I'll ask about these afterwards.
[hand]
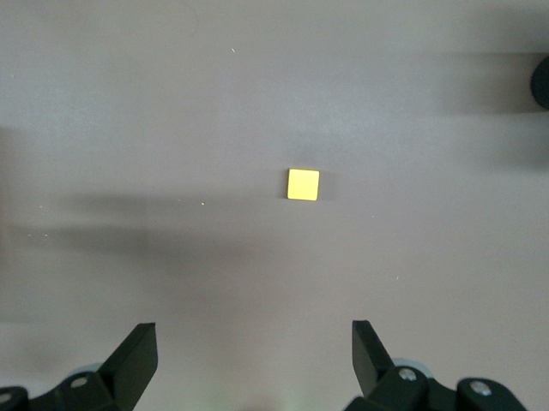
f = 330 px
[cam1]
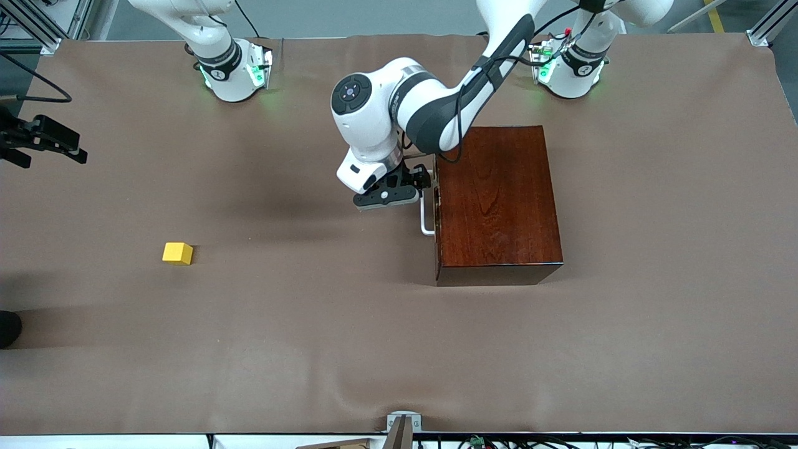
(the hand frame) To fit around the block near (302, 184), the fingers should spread 5.5 cm.
